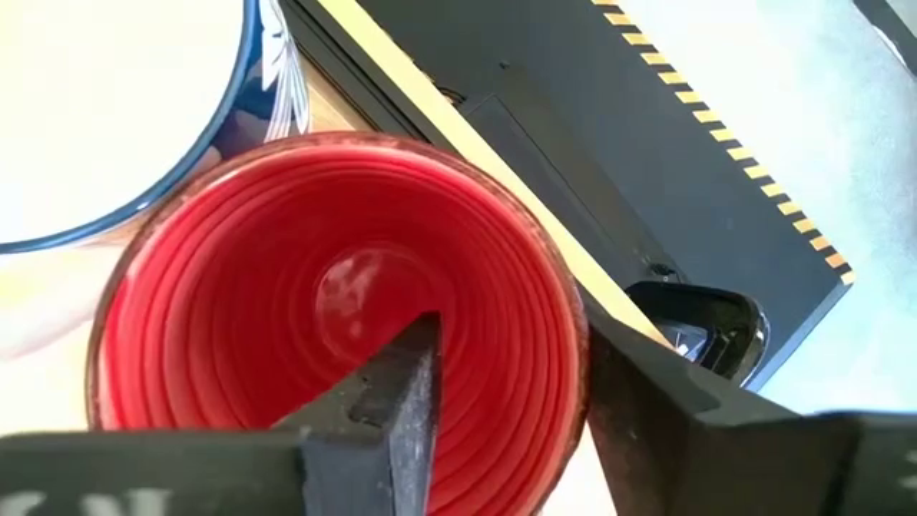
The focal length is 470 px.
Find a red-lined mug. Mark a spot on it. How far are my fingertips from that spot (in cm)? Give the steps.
Where the fingertips would meet: at (505, 337), depth ~ 10.9 cm
Red-lined mug: at (335, 277), depth ~ 13.6 cm
Ahead = object depth - fingertip depth = 13.6 - 10.9 = 2.7 cm
Right of the fingertips ~ -4.7 cm
Down from the fingertips ~ -1.3 cm
Total distance = sqrt(ahead**2 + right**2 + down**2) = sqrt(2.7**2 + (-4.7)**2 + (-1.3)**2) = 5.6 cm
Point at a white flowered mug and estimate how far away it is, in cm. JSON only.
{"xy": [154, 86], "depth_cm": 7.3}
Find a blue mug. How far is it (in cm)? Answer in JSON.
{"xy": [260, 115], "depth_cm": 8.4}
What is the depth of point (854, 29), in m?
1.211
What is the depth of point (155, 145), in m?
0.073
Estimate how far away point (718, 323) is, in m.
0.226
